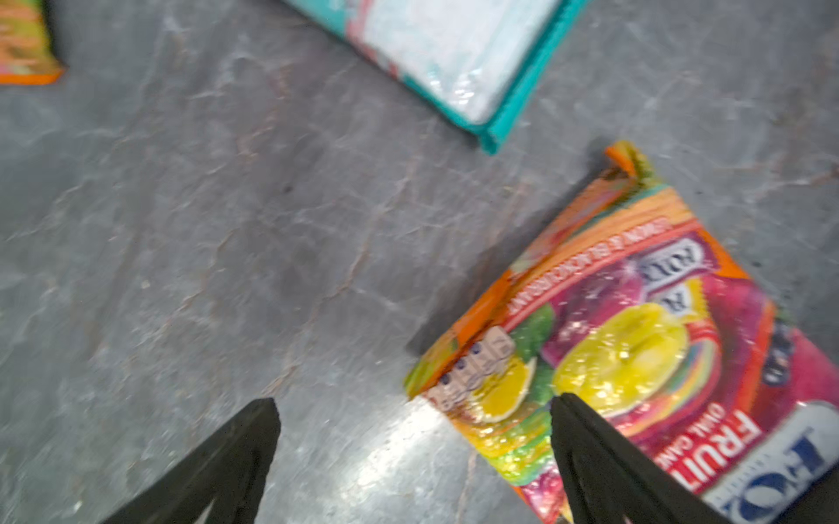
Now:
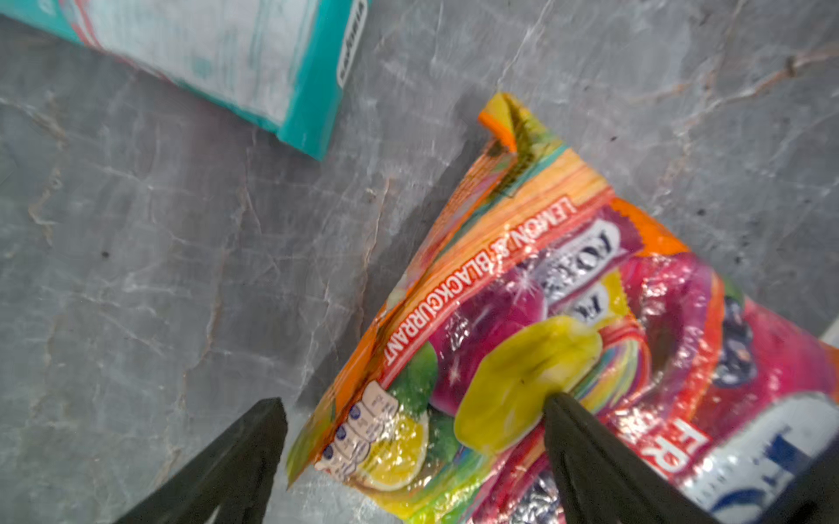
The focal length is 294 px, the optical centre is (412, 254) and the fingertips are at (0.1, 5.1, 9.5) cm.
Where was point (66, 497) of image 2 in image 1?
[185, 386]
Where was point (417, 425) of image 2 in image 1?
[524, 368]
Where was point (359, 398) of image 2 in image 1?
[480, 338]
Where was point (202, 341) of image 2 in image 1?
[343, 277]
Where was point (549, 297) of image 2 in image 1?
[647, 286]
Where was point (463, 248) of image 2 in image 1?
[586, 237]
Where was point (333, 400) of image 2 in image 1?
[454, 338]
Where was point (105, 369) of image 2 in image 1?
[256, 282]
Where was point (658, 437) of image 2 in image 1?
[723, 426]
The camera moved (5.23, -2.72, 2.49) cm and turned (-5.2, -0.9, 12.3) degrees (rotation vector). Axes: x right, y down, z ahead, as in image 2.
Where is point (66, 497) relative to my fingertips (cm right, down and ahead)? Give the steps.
Same point in image 1: (185, 386)
Lens distortion: small
Without the rotation = (185, 386) rotated by (5.2, 0.9, -12.3) degrees = (230, 396)
Parallax in x = 230 − 66 = 164 px
Pixels from centre = 230 − 412 = -182 px
Depth = (focal length × move right − pixels from centre × move ahead) ÷ parallax = (294 × 5.23 − (-182) × 2.49) ÷ 164 = (1537.62 − (-453.18)) ÷ 164 = 1990.8 ÷ 164 = 12.1 cm
Right of the camera ≈ -14.3 cm
Down from the camera ≈ 9.4 cm
Offset = (right, down, depth) − fingertips = (-14.3, 9.4, 12.1) − (0.1, 5.1, 9.5) = (-14.4, 4.3, 2.6) cm
Would the fingertips close on that exact spot? no
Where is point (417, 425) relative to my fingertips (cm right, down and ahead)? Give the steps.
Same point in image 1: (524, 368)
Lens distortion: small
Without the rotation = (524, 368) rotated by (5.2, 0.9, -12.3) degrees = (545, 313)
Parallax in x = 545 − 417 = 128 px
Pixels from centre = 545 − 412 = 133 px
Depth = (focal length × move right − pixels from centre × move ahead) ÷ parallax = (294 × 5.23 − 133 × 2.49) ÷ 128 = (1537.62 − 331.17) ÷ 128 = 1206.45 ÷ 128 = 9.4 cm
Right of the camera ≈ 0.1 cm
Down from the camera ≈ 5.1 cm
Offset = (right, down, depth) − fingertips = (0.1, 5.1, 9.4) − (0.1, 5.1, 9.5) = (0.0, 0.0, -0.1) cm
Would the fingertips close on that exact spot? yes
